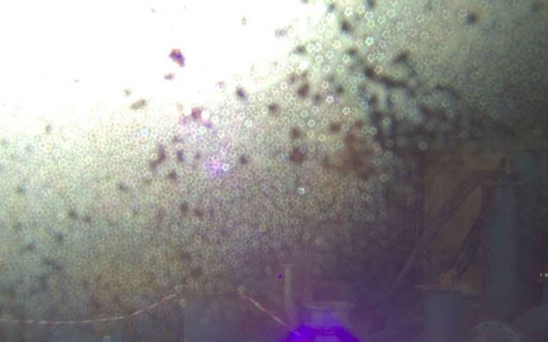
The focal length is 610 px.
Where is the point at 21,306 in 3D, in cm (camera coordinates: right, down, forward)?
(-275, 141, 649)

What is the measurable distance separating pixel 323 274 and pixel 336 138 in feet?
31.0

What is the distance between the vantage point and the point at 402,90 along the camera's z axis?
48.3 ft

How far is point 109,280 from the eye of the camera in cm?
724

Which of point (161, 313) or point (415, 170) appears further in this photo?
point (415, 170)

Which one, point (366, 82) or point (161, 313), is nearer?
point (161, 313)

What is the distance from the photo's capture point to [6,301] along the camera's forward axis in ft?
25.7

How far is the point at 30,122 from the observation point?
1963 centimetres

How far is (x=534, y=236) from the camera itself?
688cm

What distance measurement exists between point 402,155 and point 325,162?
8.68 feet

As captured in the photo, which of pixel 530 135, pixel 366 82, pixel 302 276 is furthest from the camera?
pixel 530 135

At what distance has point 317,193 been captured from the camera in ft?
67.0

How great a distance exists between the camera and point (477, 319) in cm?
564

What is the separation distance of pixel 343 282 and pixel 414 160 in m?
10.0

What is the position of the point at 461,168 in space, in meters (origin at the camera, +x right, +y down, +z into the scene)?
(3.46, -0.03, 11.54)

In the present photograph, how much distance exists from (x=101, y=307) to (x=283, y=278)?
362 centimetres

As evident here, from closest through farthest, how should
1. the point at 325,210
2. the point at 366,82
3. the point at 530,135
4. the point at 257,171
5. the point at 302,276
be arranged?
the point at 302,276
the point at 366,82
the point at 530,135
the point at 325,210
the point at 257,171

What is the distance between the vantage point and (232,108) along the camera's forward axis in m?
17.0

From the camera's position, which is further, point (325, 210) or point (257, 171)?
point (257, 171)

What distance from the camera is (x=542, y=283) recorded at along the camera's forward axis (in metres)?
6.30

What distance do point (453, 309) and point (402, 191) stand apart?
47.0ft

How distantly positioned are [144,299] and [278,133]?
12529 mm

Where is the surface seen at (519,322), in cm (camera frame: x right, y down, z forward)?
(225, 135, 568)
